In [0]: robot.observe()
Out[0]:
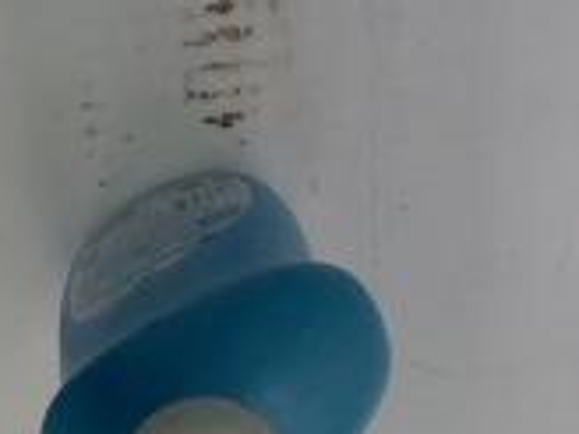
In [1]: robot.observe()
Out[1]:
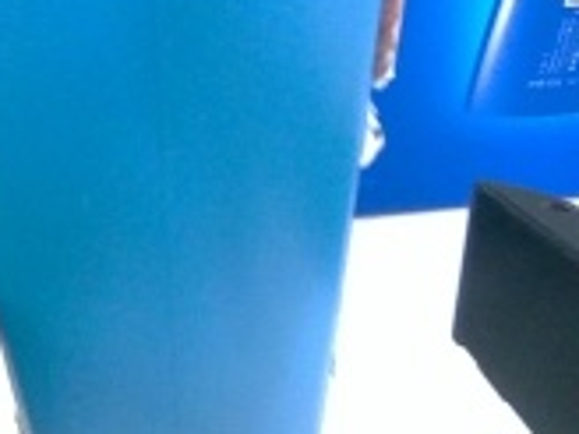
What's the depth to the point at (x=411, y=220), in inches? I'd estimate 12.9 inches.
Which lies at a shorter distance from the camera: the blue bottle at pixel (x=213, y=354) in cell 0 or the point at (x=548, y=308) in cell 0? It's the blue bottle at pixel (x=213, y=354) in cell 0.
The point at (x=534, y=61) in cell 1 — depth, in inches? Around 11.5 inches.
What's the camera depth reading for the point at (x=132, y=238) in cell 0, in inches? Around 10.3 inches.
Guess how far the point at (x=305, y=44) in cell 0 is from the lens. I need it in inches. Around 12.4 inches.
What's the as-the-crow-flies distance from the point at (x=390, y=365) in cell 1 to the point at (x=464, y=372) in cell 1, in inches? Best guess: 0.9 inches.
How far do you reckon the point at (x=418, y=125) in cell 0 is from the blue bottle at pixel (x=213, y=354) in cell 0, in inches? It comes to 7.6 inches.
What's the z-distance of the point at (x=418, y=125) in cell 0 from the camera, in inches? The depth is 13.1 inches.
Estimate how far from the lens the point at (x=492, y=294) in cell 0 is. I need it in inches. That's 14.0 inches.
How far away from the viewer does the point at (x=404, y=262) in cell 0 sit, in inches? Its depth is about 13.5 inches.
